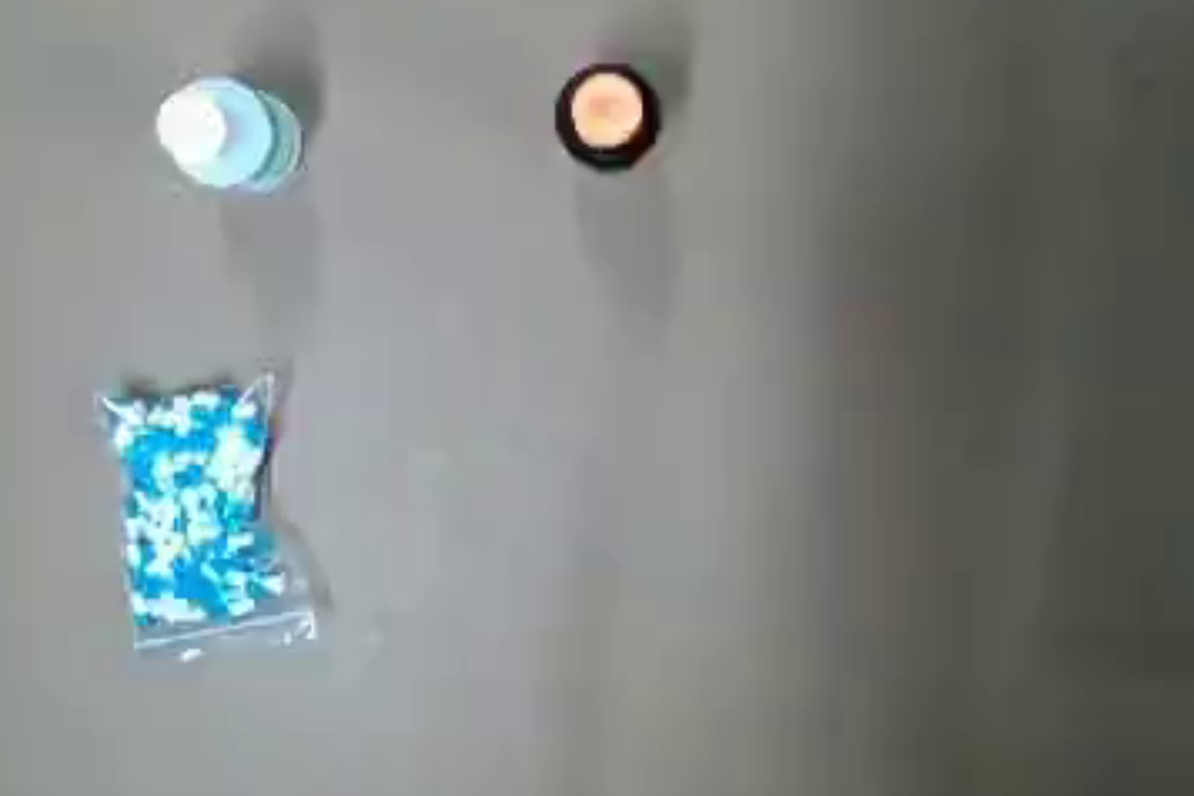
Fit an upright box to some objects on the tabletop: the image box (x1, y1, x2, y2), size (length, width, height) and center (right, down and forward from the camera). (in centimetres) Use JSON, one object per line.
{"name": "white bottle", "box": [154, 77, 304, 194], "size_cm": [4.3, 4.0, 10.2], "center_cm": [-15.7, -11.6, 57.6]}

